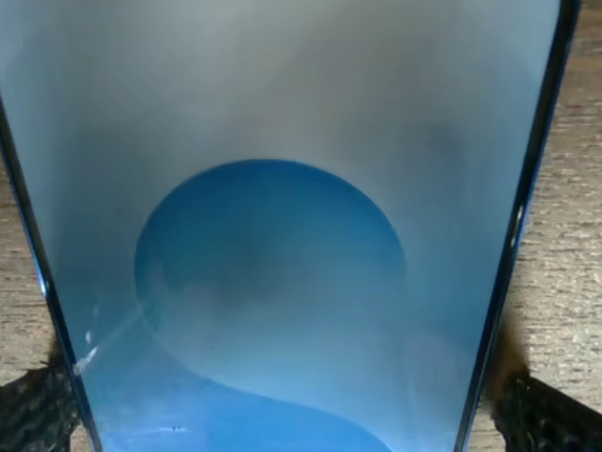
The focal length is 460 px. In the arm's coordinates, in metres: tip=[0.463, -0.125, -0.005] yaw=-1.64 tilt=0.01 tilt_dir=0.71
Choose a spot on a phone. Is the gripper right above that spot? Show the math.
Phone: pixel (271, 132)
Going straight down, the gripper lands at: (291, 397)
Error right in the picture ~ -0.003 m
Error up in the picture ~ 0.055 m
Picture right, in the arm's axes = (cos(yaw), sin(yaw)) = (cos(-1.64), sin(-1.64)) = (-0.069, -0.998)
Picture up, in the arm's axes = (-sin(yaw), cos(yaw)) = (0.998, -0.069)
Move = error right * picture right + error up * picture up = -0.003 * (-0.069, -0.998) + 0.055 * (0.998, -0.069) = (0.055, -0.001) m
Goal = tip + move = (0.463, -0.125) + (0.055, -0.001) = (0.518, -0.126) m
Distance to move = sqrt(0.055**2 + (-0.001)**2) = 0.055 m
Lined up (within 0.02 m)? 0.055 >= 0.02, so no
